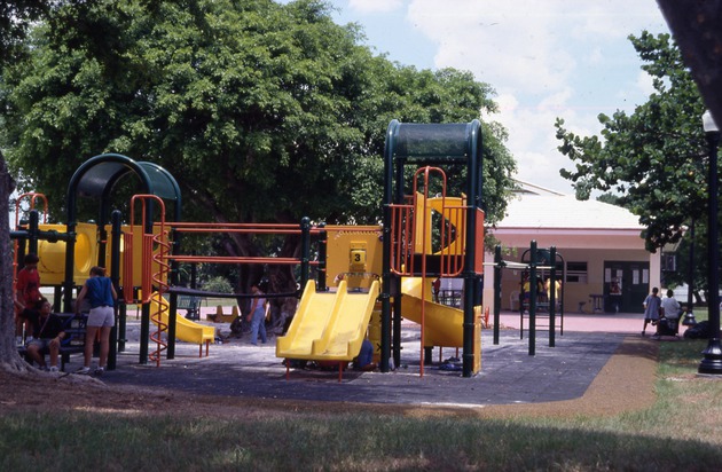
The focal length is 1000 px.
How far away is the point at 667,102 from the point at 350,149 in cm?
716

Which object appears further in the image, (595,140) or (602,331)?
(602,331)

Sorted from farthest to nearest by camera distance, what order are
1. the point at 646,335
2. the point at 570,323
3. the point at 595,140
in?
the point at 570,323 → the point at 646,335 → the point at 595,140

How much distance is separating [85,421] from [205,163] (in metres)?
14.7

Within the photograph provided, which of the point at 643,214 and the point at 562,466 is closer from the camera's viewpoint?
the point at 562,466

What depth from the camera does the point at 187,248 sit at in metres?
29.0

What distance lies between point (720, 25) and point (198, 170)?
1942 cm

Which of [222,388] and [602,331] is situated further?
[602,331]

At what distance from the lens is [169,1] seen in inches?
545

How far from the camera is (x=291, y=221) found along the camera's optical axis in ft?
86.8

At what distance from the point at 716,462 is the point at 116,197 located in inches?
772

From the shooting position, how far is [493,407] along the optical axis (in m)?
11.6

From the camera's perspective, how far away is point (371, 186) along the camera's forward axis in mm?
23266

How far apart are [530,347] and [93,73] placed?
11.1 metres

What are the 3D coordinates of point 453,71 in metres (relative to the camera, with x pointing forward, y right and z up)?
(27.39, 2.52, 4.49)

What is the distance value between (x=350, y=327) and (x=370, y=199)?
8.67 metres

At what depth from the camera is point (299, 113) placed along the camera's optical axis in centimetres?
2205

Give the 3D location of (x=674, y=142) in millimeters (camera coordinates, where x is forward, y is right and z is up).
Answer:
(20344, 6351, 1893)

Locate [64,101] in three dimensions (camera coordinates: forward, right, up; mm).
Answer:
(21969, -6482, 2946)

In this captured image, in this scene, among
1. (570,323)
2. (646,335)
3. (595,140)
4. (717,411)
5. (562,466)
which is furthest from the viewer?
(570,323)

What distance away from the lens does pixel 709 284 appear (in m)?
16.5

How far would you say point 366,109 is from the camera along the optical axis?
24.0m

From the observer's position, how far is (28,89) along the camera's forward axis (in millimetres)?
22531
